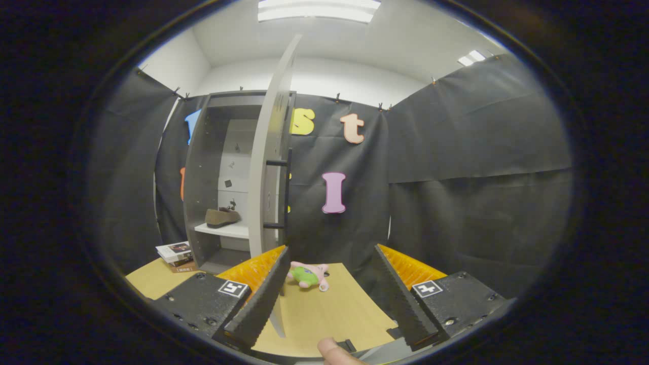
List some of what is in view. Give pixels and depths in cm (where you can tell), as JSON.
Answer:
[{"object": "white shelf", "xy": [228, 230], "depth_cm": 53.4}, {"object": "wooden table", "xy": [324, 314]}]

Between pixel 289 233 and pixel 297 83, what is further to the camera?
pixel 297 83

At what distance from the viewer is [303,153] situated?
1126mm

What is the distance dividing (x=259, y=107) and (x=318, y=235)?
970 mm

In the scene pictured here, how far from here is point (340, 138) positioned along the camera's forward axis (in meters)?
1.194

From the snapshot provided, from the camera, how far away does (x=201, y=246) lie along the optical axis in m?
0.508

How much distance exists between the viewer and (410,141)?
40.80 inches

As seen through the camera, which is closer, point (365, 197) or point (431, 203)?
point (431, 203)

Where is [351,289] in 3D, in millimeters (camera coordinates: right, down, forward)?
(102, 540, 638)

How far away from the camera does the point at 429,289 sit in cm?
6.4

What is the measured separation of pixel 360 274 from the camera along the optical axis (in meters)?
1.195

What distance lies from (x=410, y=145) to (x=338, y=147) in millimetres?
525

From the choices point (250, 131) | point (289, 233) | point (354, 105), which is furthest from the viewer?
point (354, 105)

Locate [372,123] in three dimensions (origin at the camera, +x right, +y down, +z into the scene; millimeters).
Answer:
(362, -625, 1261)

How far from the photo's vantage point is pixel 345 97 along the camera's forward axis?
1.352 m

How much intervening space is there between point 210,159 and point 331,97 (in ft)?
3.692

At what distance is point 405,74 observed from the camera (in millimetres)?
1629

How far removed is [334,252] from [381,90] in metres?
1.912
